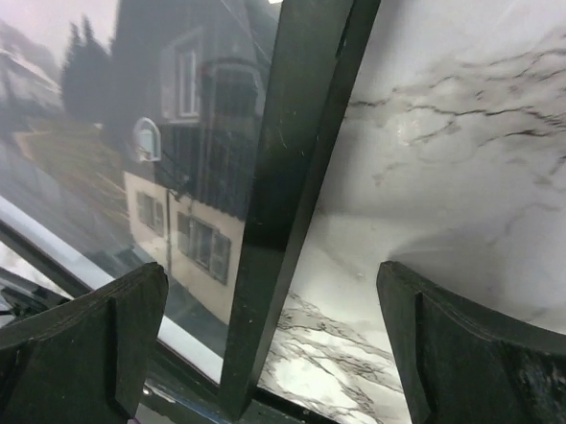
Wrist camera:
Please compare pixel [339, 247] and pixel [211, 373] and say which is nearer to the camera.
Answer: pixel [339, 247]
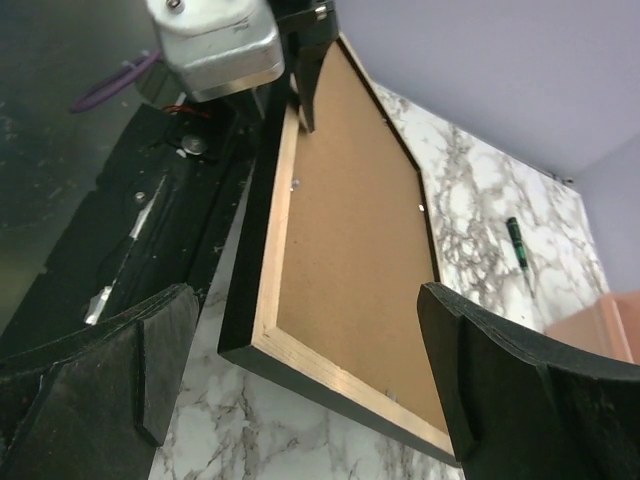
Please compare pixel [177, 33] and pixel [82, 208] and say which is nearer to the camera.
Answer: pixel [177, 33]
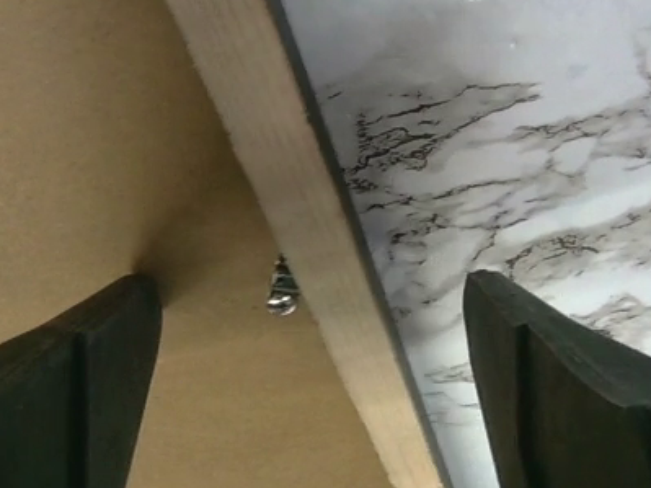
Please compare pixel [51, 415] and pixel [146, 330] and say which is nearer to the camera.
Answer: pixel [51, 415]
